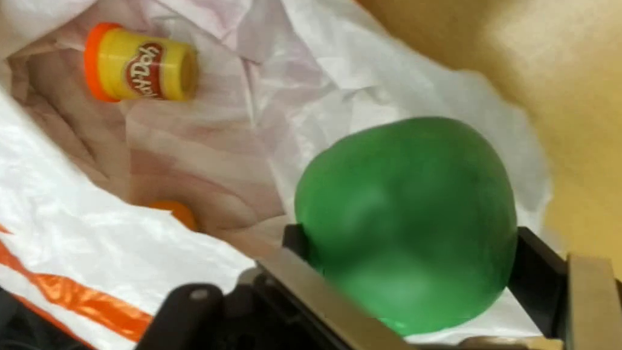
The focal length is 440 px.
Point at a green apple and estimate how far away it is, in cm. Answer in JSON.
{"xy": [407, 205], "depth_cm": 13.4}
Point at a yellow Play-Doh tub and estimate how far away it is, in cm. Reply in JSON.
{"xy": [174, 64], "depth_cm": 27.7}
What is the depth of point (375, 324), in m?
0.091
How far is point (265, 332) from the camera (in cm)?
11.3
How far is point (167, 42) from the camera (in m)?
0.282
